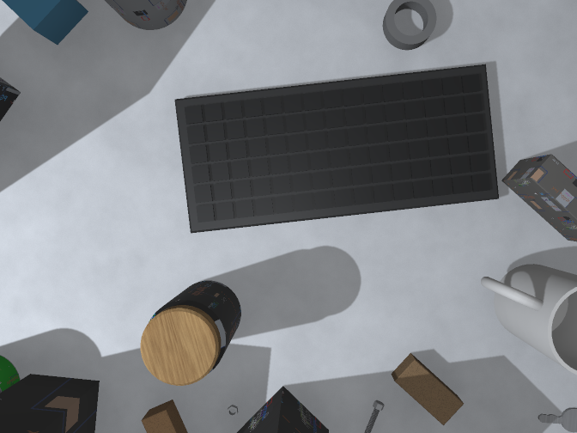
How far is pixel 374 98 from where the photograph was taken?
1.571ft

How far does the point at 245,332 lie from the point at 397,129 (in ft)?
0.817

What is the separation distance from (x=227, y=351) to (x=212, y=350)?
129mm

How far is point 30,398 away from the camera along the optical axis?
1.510 feet

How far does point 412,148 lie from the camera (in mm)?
479

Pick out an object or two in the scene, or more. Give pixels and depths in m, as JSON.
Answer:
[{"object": "jar", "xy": [191, 333], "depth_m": 0.385}, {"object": "box", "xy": [427, 389], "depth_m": 0.481}, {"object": "keyboard", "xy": [337, 149], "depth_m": 0.485}]

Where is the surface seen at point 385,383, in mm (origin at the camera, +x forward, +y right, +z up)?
(505, 98, -168)

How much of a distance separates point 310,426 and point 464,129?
12.46 inches

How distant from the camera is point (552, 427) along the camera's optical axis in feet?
1.643

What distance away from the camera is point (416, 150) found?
0.479 m

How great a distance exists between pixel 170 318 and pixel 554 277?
1.051 feet

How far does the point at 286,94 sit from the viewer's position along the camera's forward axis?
484 millimetres

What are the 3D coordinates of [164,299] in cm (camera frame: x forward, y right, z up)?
(50.9, -12.4, -8.3)

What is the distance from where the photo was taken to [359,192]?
1.582ft

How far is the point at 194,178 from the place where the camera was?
0.487 metres
